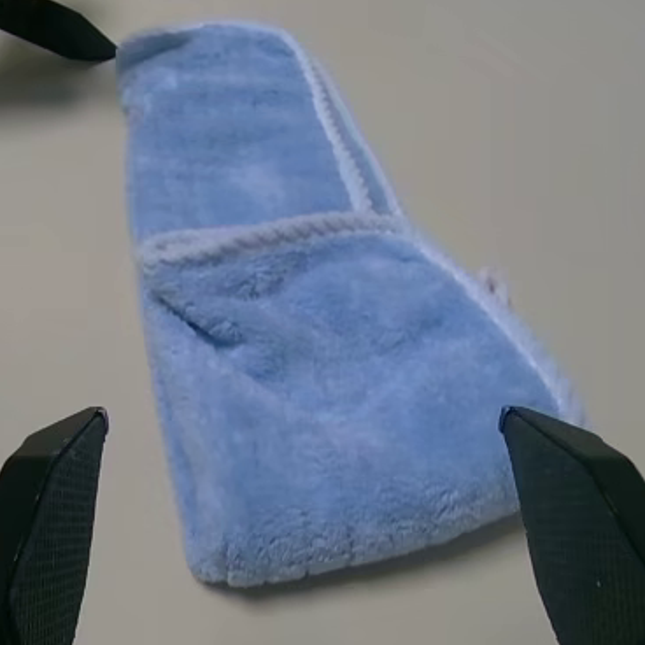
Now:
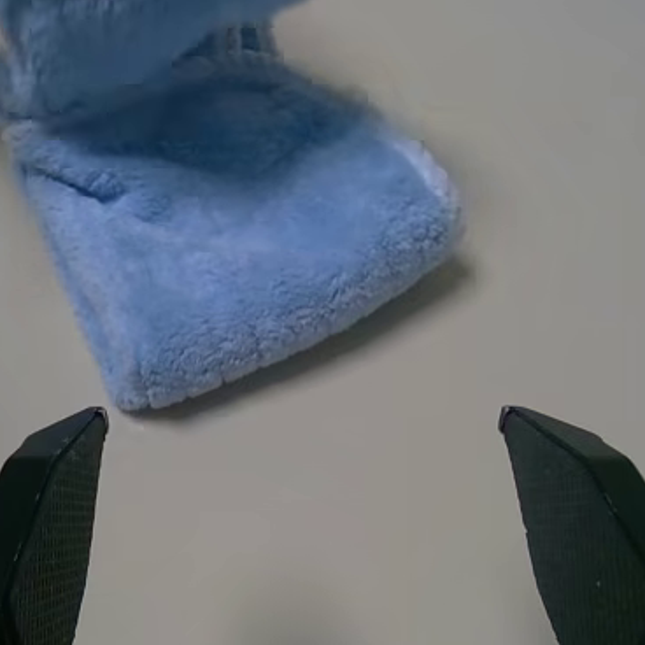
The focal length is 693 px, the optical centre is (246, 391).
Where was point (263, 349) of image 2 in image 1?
[357, 552]
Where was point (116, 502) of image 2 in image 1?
out of view
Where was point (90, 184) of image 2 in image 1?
[210, 328]
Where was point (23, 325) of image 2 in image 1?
[115, 454]
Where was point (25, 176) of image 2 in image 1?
[148, 302]
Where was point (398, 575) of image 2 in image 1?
out of view
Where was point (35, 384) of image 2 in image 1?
[115, 524]
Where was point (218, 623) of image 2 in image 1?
out of view
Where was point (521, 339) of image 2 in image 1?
hidden
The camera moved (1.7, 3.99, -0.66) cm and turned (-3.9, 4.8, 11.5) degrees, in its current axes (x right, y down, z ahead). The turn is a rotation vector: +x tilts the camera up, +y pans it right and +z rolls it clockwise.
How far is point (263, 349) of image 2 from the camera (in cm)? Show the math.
Same point in image 1: (357, 552)
Lens distortion: small
Corrected for the turn = (357, 552) rotated by (3.9, -4.8, -11.5) degrees = (322, 483)
Disparity in y = 483 - 349 = 134 px
Pixels from centre = 483 - 391 = 92 px
Depth = (focal length × move down - pixels from centre × move ahead) / disparity = (693 × 3.99 - 92 × (-0.66)) / 134 = (2765.07 - (-60.72)) / 134 = 2825.79 / 134 = 21.1 cm
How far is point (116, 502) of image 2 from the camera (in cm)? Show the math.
Same point in image 1: out of view, so can't triangulate
Depth ≈ 20.6 cm
